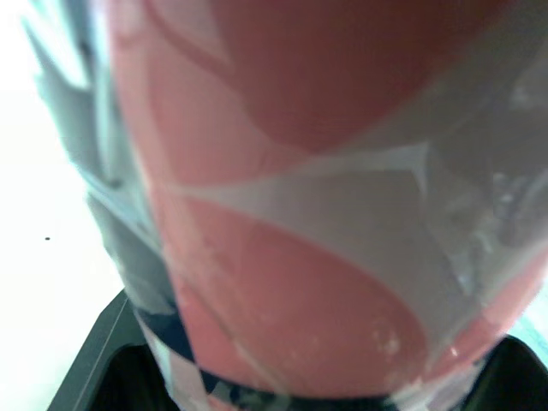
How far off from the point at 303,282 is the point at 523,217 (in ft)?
0.167

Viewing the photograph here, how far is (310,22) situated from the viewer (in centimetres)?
4.9

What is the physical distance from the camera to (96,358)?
0.200ft

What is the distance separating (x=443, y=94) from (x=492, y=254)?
51 mm

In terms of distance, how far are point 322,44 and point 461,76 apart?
3.1 cm

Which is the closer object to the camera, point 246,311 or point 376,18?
point 376,18

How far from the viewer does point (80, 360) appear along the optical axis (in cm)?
6.2

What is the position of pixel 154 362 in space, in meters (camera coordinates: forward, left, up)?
(0.065, 0.023, -0.031)

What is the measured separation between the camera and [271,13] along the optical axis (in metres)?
0.051

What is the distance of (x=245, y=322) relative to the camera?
0.065 meters

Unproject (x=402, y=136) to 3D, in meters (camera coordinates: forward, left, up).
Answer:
(0.054, -0.021, 0.011)

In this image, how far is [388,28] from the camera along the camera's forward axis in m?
0.040

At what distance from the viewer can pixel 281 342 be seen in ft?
0.215

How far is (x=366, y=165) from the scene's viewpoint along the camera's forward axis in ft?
0.160

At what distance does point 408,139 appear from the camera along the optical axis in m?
0.056

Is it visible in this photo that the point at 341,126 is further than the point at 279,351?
No

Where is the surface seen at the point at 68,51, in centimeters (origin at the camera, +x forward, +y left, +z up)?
(6.3, 3.9, 2.9)

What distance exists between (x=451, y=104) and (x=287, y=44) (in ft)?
0.108

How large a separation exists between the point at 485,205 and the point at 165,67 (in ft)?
0.192
